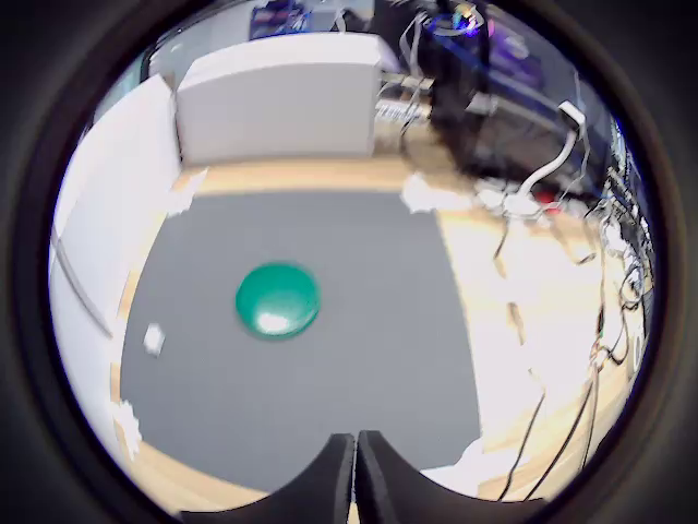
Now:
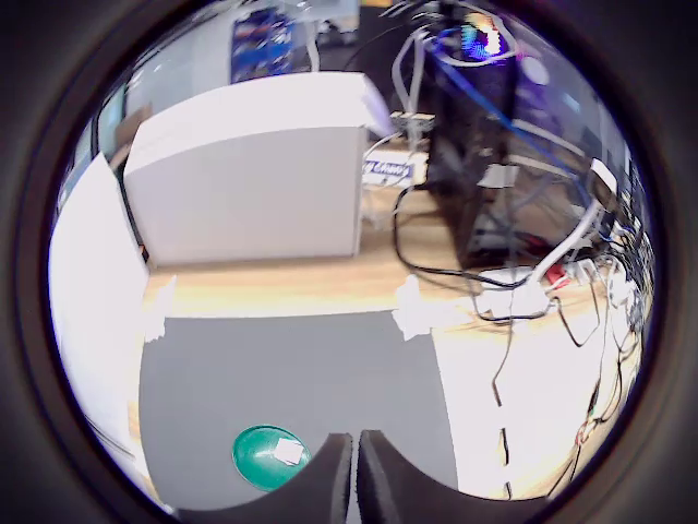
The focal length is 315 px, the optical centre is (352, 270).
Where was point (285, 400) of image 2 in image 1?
[301, 247]
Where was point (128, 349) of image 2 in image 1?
[145, 230]
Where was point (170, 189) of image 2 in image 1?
[222, 94]
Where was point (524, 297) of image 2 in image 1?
[516, 204]
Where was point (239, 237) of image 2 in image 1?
[273, 134]
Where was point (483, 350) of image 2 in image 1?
[482, 232]
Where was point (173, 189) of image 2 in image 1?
[225, 94]
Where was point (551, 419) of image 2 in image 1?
[560, 317]
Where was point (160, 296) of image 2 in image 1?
[190, 184]
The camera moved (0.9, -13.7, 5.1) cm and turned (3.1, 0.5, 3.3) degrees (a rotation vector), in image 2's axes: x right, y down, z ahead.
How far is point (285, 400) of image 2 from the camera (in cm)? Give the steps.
In image 1: (301, 247)
Lens distortion: too large to triangulate
Depth by eye ≈ 28.5 cm
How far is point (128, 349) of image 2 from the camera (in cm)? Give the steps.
In image 1: (145, 230)
Lens distortion: too large to triangulate
Depth by eye ≈ 28.5 cm
